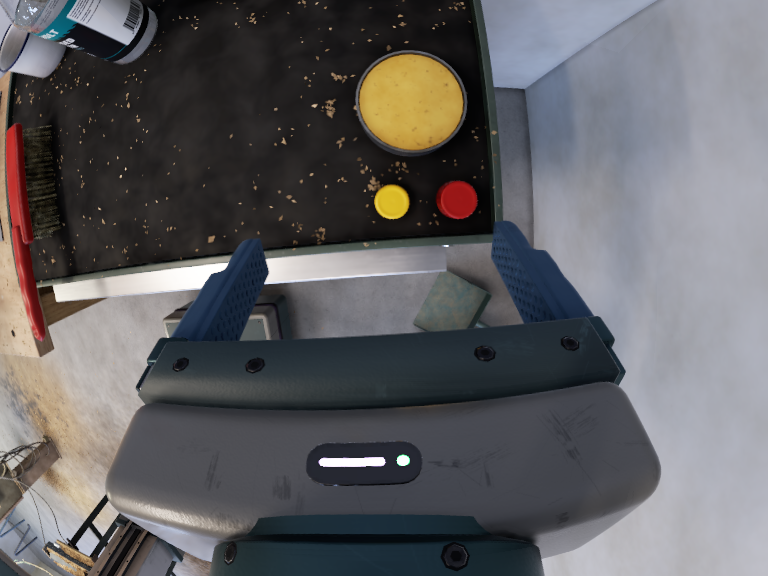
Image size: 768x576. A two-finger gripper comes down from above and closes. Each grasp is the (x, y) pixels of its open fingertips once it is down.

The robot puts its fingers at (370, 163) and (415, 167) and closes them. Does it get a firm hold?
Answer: No

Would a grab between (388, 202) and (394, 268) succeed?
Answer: No

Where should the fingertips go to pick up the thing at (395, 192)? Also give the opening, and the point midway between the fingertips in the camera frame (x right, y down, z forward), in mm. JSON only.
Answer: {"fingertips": [[376, 225], [407, 178]], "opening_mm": 51, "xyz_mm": [7, -78, 308]}

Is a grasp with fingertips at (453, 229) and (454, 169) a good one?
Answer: Yes

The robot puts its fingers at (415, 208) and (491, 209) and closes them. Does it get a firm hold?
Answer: Yes

